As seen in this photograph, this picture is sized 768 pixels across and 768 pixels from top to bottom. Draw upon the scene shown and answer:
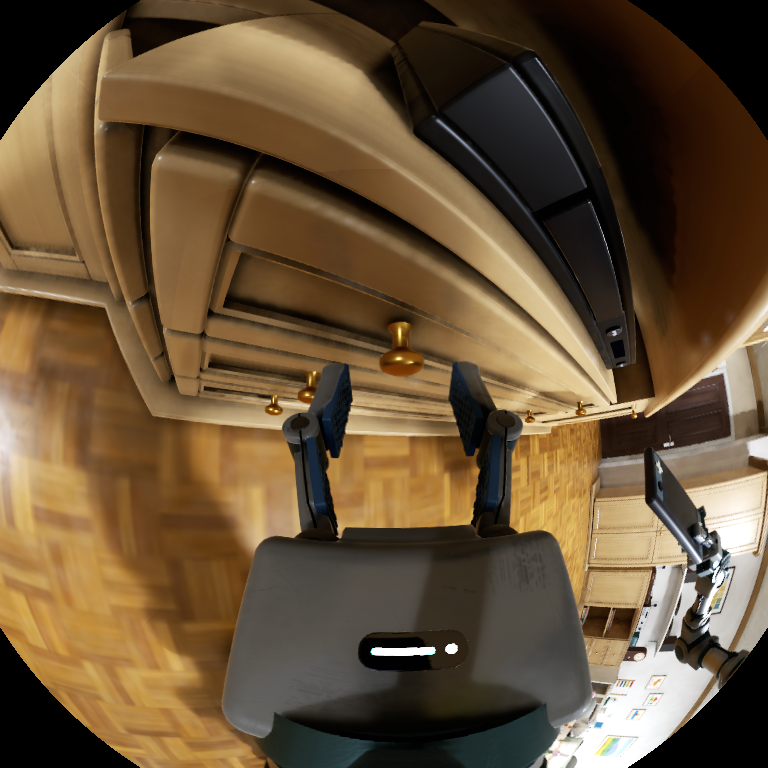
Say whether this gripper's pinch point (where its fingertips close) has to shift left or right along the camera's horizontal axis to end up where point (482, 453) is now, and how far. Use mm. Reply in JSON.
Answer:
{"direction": "right", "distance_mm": 32}

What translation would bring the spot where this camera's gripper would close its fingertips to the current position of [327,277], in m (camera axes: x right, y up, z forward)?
(-0.029, 0.044, -0.043)

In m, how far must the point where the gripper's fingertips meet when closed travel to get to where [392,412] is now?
0.340

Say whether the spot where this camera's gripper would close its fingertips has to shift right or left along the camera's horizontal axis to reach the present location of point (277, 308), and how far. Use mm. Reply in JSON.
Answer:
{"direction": "left", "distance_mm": 63}

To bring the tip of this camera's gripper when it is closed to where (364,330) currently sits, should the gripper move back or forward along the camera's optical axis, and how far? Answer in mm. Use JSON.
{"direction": "forward", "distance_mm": 24}

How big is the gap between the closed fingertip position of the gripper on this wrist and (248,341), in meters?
0.091

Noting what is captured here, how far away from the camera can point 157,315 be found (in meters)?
0.143

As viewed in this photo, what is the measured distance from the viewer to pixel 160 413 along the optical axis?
275 mm

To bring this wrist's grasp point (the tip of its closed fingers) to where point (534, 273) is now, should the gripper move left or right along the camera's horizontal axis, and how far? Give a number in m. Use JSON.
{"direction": "right", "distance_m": 0.059}

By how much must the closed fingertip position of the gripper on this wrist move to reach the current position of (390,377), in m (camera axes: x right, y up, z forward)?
(-0.003, 0.011, 0.089)

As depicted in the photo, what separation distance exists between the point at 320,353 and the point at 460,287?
0.098 m

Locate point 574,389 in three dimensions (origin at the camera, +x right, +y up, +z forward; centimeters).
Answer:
(23.7, -0.7, 28.5)

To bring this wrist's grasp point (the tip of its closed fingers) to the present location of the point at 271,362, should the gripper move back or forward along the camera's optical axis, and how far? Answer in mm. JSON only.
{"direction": "forward", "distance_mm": 44}

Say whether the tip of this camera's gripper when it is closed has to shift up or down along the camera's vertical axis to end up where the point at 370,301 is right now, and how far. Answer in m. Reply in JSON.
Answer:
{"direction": "up", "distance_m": 0.045}

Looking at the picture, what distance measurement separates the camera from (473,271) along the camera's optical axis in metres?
0.102

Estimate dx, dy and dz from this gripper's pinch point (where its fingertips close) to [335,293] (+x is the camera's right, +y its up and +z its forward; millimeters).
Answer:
(-31, 47, -17)

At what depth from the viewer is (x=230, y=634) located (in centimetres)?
27.5

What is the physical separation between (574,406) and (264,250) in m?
0.621

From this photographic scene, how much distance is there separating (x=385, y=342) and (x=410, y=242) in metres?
0.096

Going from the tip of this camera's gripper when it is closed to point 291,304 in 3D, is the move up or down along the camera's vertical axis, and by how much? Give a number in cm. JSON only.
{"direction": "up", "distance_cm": 4.5}
